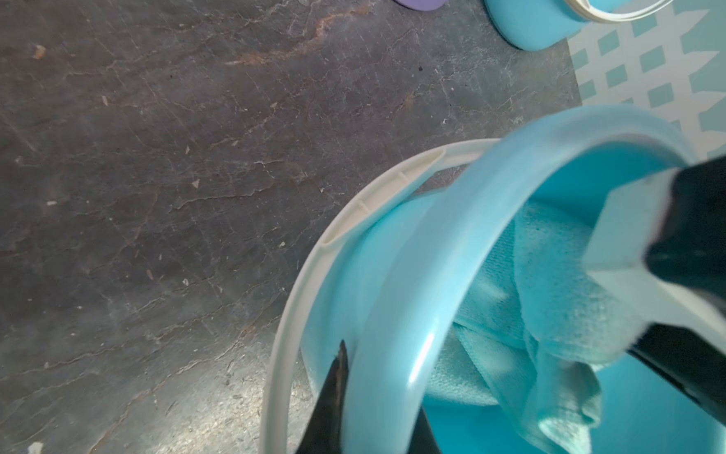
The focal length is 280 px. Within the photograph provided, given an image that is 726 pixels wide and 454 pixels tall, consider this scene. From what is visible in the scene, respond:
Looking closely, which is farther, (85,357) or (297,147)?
(297,147)

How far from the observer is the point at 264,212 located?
22.9 cm

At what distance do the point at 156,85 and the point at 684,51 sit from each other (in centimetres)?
75.1

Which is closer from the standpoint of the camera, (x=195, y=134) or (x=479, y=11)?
(x=195, y=134)

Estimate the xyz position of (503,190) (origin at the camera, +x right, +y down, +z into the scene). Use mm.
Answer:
(32, -8, 63)

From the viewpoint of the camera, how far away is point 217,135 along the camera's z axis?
0.719ft

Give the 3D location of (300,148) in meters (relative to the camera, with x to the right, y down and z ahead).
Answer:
(-0.056, -0.066, 0.249)

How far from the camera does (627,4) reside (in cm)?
36.3

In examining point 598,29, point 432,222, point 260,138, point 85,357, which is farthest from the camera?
point 598,29

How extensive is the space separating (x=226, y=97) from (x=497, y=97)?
36.0cm

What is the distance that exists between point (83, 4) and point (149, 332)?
0.701 ft

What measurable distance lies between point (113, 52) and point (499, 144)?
10.30 inches

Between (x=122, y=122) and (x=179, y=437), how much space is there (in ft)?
0.676

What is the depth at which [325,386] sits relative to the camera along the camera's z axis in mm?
74

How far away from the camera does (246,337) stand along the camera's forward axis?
0.214 metres

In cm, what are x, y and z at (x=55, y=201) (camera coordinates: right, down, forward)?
(-19.1, -1.5, 17.4)

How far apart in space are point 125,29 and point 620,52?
2.461 ft

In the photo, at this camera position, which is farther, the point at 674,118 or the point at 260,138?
the point at 674,118

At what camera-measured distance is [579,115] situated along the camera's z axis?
6.9 centimetres

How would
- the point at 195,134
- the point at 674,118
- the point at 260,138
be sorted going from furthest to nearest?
the point at 674,118 > the point at 260,138 > the point at 195,134

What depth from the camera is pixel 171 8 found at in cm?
21.4

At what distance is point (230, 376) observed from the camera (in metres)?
0.206

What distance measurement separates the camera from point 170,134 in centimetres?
20.5
